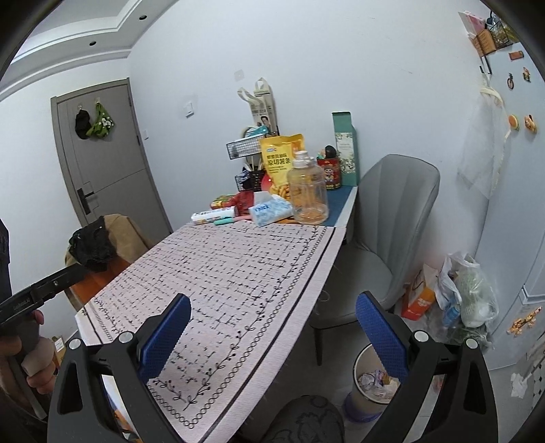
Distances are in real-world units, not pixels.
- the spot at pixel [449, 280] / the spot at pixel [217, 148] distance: 152.7 centimeters
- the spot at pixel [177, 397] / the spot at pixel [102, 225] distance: 94.2 centimeters
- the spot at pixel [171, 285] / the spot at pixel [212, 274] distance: 12.3 centimeters
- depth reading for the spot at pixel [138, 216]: 175.8 centimeters
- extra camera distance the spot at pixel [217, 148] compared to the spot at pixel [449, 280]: 61.5 centimeters
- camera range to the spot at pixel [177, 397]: 24.0 centimeters
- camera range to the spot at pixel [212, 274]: 53.3 centimeters
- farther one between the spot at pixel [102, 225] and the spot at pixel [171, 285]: The spot at pixel [102, 225]
